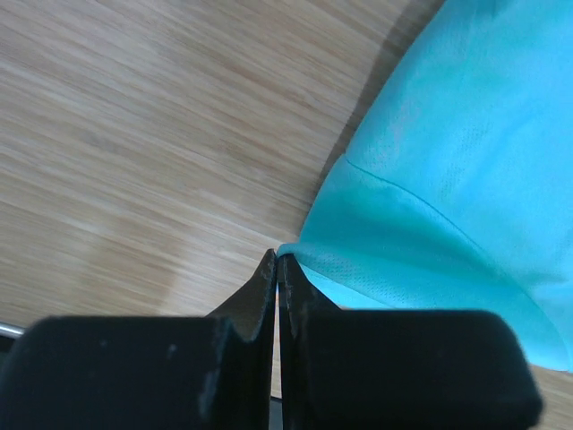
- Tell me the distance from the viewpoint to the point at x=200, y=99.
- roughly 0.145 m
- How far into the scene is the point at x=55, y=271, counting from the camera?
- roughly 0.198 m
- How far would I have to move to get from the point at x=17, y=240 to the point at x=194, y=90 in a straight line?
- roughly 0.130 m
